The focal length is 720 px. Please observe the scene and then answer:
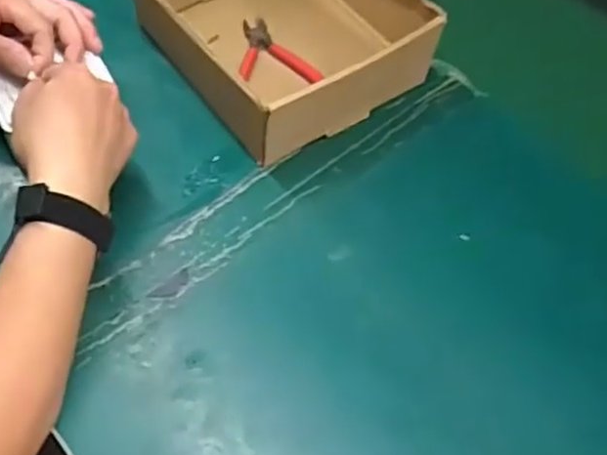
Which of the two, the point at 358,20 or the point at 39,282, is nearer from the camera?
the point at 39,282

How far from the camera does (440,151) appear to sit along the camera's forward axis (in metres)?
0.624

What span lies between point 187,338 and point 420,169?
241 millimetres

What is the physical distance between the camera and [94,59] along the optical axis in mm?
583

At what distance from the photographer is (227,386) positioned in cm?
49.3

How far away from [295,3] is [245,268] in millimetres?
276

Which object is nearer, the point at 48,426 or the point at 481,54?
the point at 48,426

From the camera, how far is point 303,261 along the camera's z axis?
1.789 ft

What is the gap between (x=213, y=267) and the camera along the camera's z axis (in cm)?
53.6

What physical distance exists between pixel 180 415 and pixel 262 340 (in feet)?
0.268

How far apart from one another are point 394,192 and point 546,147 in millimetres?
129

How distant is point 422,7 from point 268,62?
0.131 m

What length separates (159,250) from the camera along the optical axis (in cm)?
54.1

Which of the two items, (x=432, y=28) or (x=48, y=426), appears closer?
(x=48, y=426)

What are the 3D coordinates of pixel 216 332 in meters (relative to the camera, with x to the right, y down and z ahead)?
(-0.063, 0.075, 0.510)

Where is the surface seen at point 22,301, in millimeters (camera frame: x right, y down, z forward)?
(-174, 46, 422)

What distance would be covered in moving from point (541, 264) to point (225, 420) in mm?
290

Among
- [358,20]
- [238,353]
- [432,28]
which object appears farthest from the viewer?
[358,20]

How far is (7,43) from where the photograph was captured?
21.44 inches

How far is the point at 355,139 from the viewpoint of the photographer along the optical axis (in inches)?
24.25

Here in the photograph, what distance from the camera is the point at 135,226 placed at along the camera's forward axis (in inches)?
21.67

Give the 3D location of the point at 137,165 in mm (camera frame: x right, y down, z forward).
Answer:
(-139, -52, 586)

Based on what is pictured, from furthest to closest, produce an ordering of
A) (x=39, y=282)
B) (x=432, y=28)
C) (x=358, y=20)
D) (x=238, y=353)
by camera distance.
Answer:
1. (x=358, y=20)
2. (x=432, y=28)
3. (x=238, y=353)
4. (x=39, y=282)
